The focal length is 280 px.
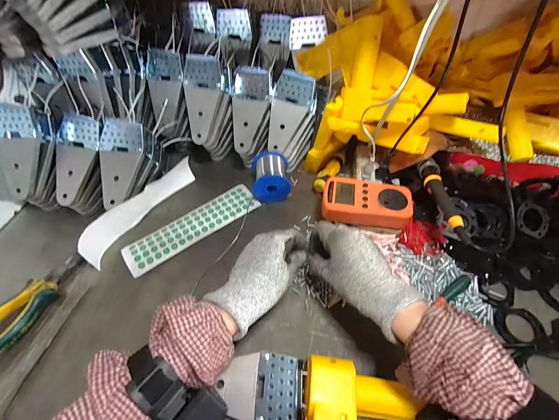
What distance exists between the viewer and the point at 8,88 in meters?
0.416

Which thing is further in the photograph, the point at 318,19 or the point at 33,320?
the point at 318,19

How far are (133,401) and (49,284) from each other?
0.247 metres

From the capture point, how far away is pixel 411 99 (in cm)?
40.5

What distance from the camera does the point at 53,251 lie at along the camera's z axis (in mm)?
431

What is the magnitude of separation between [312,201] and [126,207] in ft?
0.978

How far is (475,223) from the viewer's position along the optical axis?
0.412 meters

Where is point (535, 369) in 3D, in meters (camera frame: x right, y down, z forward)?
(0.303, 0.188, 0.331)

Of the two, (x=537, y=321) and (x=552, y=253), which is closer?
(x=537, y=321)

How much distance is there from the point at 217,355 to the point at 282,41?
20.54 inches

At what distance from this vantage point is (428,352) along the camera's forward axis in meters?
0.241

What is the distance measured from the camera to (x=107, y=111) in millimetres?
445

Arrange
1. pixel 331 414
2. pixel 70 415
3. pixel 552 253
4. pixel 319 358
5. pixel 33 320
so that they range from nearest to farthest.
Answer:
pixel 70 415 → pixel 331 414 → pixel 319 358 → pixel 33 320 → pixel 552 253

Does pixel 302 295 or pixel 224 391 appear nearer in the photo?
pixel 224 391

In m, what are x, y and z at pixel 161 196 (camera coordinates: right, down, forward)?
(-0.198, -0.023, 0.471)

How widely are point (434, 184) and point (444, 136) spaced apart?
0.329 feet

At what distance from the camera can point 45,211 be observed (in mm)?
466

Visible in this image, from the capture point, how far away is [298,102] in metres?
0.472

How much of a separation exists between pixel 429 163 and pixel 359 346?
0.973 ft

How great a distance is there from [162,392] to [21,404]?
7.98 inches

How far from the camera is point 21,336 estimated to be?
1.146 feet

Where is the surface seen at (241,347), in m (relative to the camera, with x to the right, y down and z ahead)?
(-0.047, 0.171, 0.349)

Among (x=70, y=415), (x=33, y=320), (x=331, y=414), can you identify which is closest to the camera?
(x=70, y=415)
